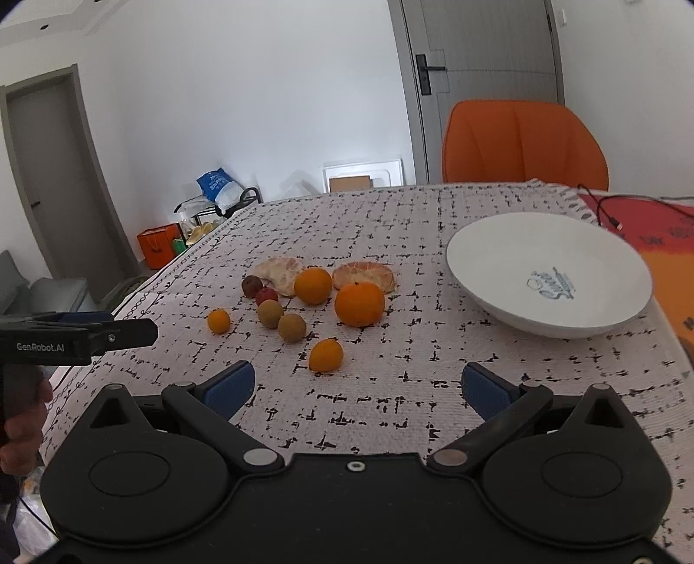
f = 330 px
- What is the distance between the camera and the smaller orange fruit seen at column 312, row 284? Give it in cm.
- 30.9cm
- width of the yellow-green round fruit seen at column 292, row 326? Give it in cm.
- 2.5cm
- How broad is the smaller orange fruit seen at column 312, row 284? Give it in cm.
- 3.6cm
